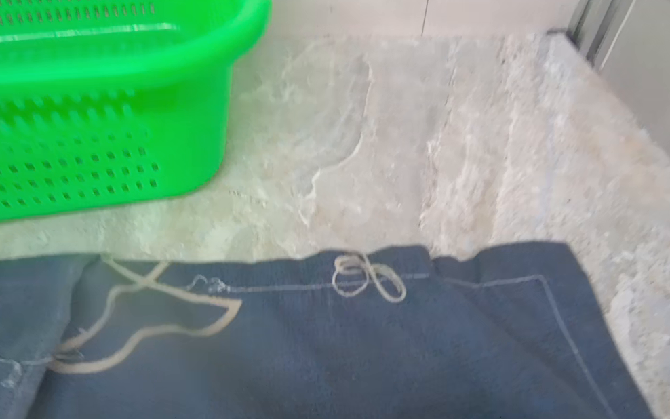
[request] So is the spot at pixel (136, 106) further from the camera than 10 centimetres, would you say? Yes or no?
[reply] Yes.
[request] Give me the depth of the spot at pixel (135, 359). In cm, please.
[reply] Roughly 19.6 centimetres.
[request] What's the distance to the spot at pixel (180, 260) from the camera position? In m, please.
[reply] Roughly 0.233 metres.
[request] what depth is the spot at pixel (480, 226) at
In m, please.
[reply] Roughly 0.257 metres.
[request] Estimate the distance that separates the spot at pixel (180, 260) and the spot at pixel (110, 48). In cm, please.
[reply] Roughly 22.2 centimetres.
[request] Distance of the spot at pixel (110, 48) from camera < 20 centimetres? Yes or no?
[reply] No.
